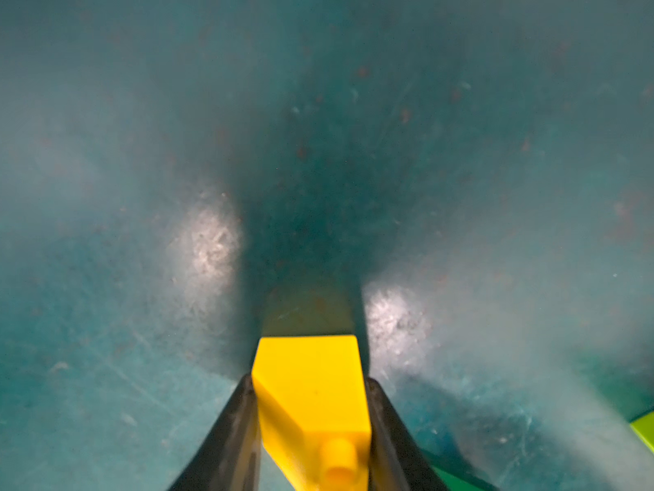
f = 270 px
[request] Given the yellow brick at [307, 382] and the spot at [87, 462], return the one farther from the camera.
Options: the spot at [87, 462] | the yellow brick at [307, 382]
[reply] the spot at [87, 462]
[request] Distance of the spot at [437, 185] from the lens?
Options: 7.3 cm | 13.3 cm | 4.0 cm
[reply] 7.3 cm
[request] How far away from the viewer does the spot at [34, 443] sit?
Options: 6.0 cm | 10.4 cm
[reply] 10.4 cm
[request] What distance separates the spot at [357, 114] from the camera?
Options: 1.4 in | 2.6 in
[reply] 2.6 in
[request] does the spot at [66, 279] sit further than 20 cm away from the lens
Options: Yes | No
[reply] No
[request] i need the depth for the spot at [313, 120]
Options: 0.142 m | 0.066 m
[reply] 0.066 m
